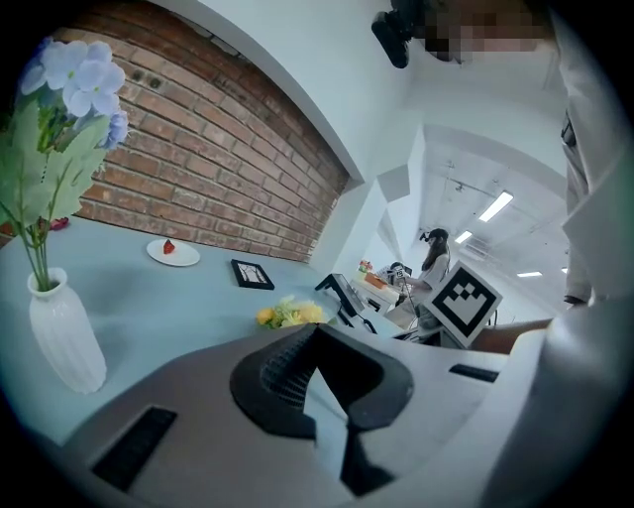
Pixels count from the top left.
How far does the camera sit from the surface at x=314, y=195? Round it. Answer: Estimated at 83 centimeters.
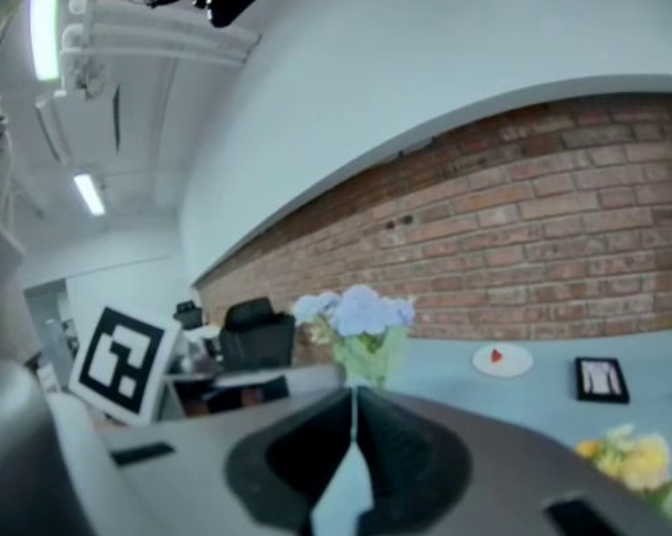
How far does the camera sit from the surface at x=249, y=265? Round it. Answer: Estimated at 161 centimeters.
